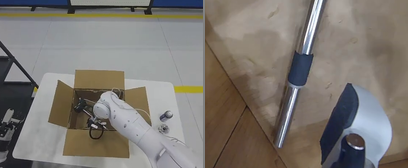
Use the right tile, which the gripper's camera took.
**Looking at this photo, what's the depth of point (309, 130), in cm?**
23.7 cm from the camera.

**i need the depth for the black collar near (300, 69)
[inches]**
It's about 6.9 in away.

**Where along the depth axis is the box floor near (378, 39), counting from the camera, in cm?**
18.4 cm, roughly.

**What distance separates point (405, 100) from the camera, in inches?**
Approximately 8.6 in.

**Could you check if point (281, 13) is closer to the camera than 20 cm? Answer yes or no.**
yes

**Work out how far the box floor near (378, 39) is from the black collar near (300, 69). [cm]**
approx 8.0 cm

